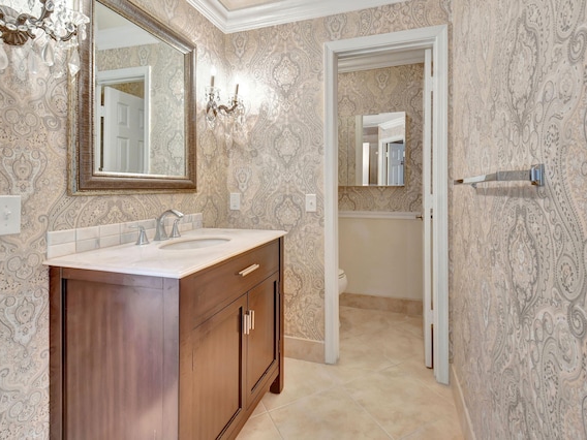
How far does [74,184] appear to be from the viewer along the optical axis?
137 centimetres

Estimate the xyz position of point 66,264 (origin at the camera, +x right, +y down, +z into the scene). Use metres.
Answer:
(-0.78, 0.16, 1.20)

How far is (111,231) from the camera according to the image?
1.53 metres

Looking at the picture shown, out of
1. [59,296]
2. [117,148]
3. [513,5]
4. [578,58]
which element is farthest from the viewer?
[117,148]

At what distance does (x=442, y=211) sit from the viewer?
6.57ft

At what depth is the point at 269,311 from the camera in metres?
1.78

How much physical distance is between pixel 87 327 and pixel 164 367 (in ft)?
1.10

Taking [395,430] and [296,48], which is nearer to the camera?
[395,430]

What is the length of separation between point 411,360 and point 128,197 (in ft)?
6.62

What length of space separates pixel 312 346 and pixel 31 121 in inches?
75.8

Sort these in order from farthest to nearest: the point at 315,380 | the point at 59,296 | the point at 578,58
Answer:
the point at 315,380 > the point at 59,296 > the point at 578,58

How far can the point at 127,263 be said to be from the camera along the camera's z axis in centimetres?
115

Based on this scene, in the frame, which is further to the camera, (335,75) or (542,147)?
(335,75)

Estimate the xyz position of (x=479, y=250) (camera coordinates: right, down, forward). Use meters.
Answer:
(0.72, 0.12, 1.29)

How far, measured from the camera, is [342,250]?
3.42 m

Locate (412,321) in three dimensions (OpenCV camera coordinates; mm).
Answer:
(1062, 904, 2977)

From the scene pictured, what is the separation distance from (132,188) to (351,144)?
2230 millimetres

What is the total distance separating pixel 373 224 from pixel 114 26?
252 cm

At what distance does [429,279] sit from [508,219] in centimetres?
132

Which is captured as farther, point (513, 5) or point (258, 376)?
point (258, 376)

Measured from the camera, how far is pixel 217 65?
7.68ft

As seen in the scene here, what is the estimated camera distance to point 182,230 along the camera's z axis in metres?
2.03

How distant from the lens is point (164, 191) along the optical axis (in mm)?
1872
